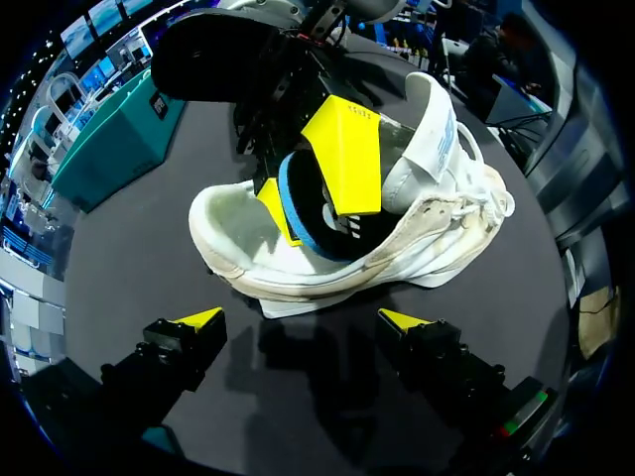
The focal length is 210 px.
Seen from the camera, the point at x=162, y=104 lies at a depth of 27 centimeters.
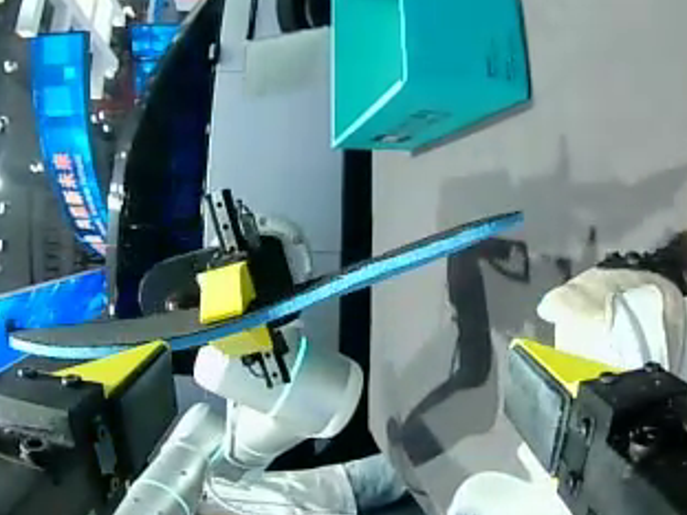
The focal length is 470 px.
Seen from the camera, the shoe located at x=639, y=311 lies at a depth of 22 centimeters.
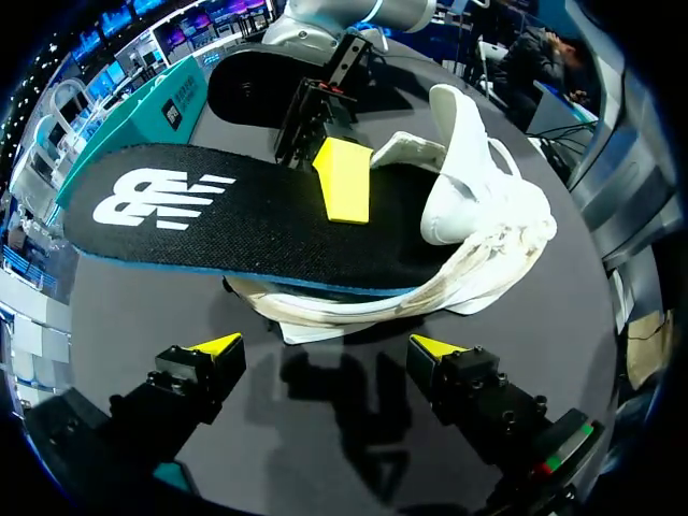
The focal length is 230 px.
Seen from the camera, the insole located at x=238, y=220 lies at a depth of 8 centimeters.
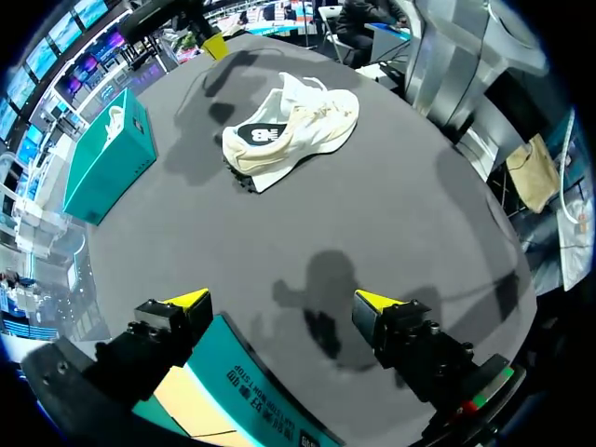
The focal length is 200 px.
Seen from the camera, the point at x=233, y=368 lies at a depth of 20 centimeters.
